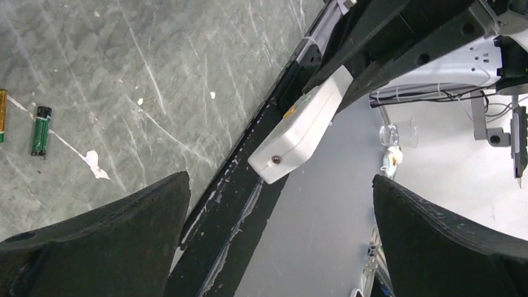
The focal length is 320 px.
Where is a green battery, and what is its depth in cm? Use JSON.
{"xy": [43, 112], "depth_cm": 27.1}
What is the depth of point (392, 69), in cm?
23.0
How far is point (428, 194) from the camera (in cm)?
144.7
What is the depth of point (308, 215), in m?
0.606
